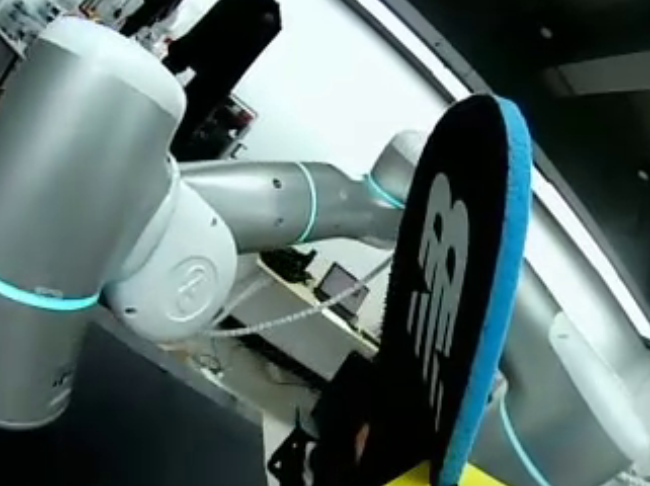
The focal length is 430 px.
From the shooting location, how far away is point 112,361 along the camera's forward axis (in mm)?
779

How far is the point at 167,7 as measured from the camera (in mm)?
2146

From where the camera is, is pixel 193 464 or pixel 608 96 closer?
pixel 193 464

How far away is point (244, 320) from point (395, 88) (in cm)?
211.9

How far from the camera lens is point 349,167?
3166mm

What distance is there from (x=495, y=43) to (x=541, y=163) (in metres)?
1.03

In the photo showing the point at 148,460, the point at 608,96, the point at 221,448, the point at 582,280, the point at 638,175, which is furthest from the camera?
the point at 582,280

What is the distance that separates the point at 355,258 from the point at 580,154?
2013 mm

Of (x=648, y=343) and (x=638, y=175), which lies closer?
(x=638, y=175)

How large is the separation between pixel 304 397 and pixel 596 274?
3072mm

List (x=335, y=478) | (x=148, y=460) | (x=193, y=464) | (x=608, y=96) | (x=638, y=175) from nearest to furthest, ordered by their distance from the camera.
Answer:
(x=148, y=460)
(x=193, y=464)
(x=335, y=478)
(x=608, y=96)
(x=638, y=175)

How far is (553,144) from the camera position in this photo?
2978 millimetres

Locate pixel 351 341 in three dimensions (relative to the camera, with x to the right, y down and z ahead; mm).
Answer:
(196, 769, 3315)

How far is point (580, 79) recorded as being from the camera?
2342 millimetres

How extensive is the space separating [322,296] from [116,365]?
7.464 feet

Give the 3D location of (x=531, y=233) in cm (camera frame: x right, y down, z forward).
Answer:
(182.0, -11.1, 349.8)

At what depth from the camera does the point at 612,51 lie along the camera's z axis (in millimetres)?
1913

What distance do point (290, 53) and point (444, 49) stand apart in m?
1.10

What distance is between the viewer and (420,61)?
9.948 feet

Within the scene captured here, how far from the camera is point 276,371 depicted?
3.51 meters

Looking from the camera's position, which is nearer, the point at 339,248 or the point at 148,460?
the point at 148,460

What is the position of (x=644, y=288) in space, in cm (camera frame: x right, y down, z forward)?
(309.3, 37.9, 331.9)

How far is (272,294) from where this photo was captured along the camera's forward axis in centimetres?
322.5
